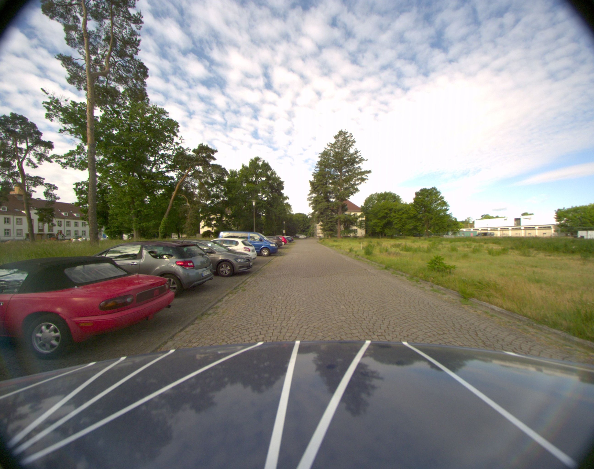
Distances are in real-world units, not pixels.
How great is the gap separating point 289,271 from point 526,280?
8754 mm

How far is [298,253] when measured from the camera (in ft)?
63.7

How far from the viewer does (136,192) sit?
3860 centimetres

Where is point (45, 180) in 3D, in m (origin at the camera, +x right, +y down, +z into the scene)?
(-44.03, -9.77, 36.38)

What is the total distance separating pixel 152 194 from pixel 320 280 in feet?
152

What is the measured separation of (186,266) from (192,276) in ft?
1.06

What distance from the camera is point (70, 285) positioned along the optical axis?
319 cm

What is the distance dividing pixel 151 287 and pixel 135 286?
0.30m

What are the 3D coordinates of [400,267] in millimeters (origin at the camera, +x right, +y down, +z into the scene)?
(4483, 1352, 9093)

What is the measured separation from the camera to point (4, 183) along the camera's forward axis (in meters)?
32.7

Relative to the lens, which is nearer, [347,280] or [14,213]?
[347,280]

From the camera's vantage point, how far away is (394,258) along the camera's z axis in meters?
13.0

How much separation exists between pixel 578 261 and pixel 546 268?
3.47 meters

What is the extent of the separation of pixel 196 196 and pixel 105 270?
42.1 m

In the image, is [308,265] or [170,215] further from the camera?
[170,215]

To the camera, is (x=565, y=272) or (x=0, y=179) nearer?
(x=565, y=272)

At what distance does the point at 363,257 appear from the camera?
14325 millimetres

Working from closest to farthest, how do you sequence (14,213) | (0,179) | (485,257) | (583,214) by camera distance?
(485,257)
(0,179)
(14,213)
(583,214)

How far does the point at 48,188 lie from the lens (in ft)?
120

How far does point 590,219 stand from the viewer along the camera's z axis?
7831 cm

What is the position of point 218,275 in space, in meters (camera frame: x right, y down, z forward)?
(-3.50, 1.68, 9.11)

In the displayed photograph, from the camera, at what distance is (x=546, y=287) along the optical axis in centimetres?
622

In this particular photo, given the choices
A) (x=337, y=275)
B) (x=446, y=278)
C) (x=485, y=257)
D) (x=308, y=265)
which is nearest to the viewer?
(x=446, y=278)
